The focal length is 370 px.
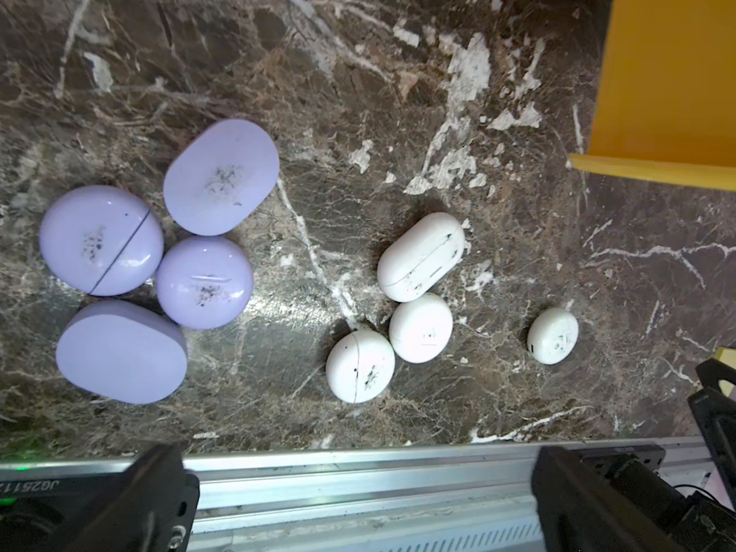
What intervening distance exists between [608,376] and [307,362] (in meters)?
0.357

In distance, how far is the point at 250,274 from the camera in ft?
0.673

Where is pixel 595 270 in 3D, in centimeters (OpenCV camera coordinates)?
(21.3, -0.6, 35.9)

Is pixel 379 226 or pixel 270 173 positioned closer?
pixel 270 173

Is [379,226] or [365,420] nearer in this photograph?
[379,226]

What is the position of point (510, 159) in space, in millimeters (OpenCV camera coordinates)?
(104, -81, 274)

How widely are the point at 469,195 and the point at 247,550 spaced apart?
11.55 inches

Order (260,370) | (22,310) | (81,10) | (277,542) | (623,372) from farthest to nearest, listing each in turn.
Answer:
(623,372) > (277,542) > (260,370) > (22,310) > (81,10)

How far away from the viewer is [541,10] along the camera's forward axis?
0.800 feet

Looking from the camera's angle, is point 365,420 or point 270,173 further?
point 365,420

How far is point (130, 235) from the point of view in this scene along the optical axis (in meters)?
0.170

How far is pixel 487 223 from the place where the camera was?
0.284 metres

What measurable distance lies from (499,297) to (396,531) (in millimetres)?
220

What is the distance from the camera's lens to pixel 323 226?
0.758 feet

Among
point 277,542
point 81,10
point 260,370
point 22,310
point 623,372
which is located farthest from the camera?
point 623,372

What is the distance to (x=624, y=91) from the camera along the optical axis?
145 mm

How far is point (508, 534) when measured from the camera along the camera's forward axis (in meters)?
0.442

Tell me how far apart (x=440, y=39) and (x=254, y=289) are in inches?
7.15

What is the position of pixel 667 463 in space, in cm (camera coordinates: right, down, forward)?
(42.9, 25.1, 56.7)

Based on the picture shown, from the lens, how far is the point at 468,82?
239mm

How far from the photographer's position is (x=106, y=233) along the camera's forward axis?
16.6 centimetres

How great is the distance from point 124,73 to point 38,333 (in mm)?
129

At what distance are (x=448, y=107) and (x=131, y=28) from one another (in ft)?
0.582
